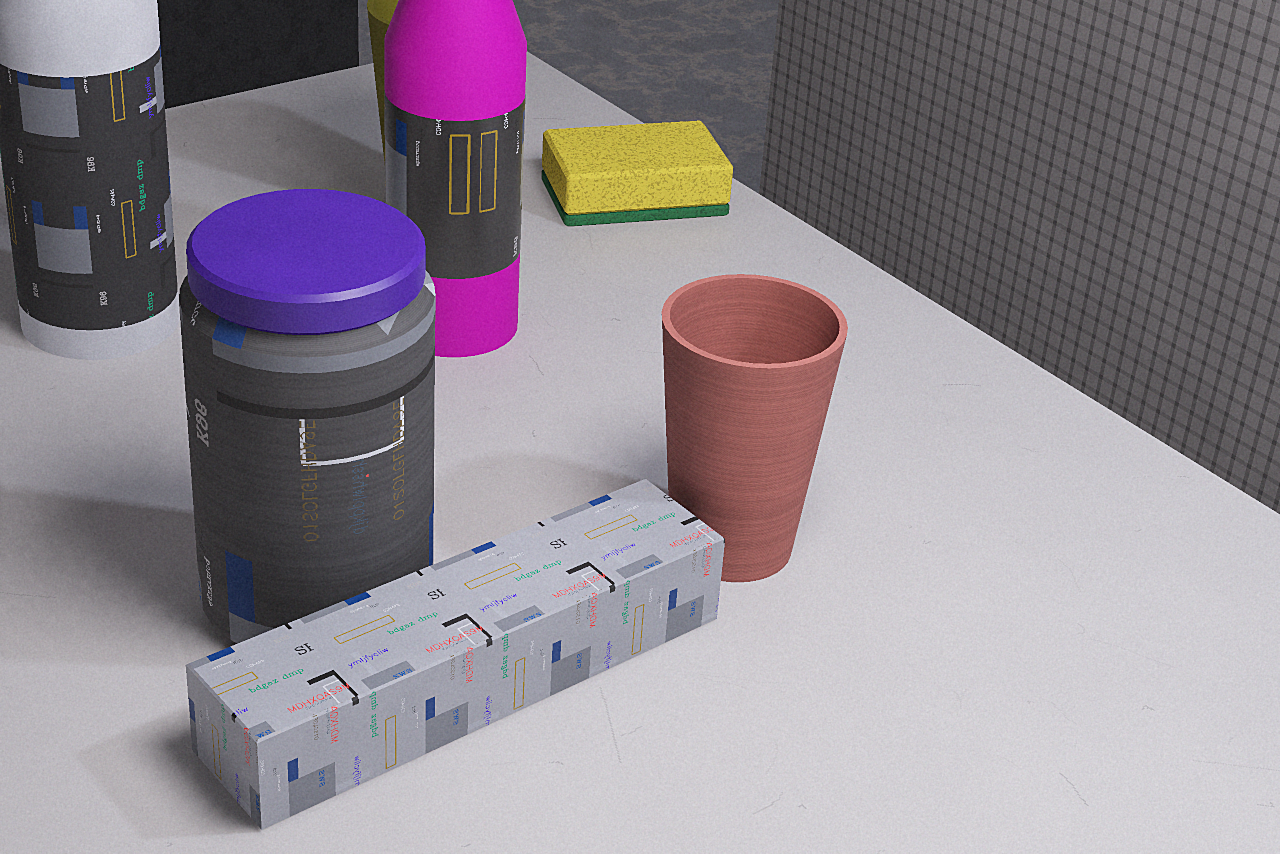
I'm curious how wide the cup @ <747, 409> is. 5.8 centimeters
Of the sponge @ <635, 173> and the cup @ <747, 409>, which has the smaller depth? The cup
distance from camera to the jar? 66.5 centimeters
Which one's longer overall, the cup @ <747, 409> or the box @ <449, 649>? The box
Quick check: width of the jar? 8.3 centimeters
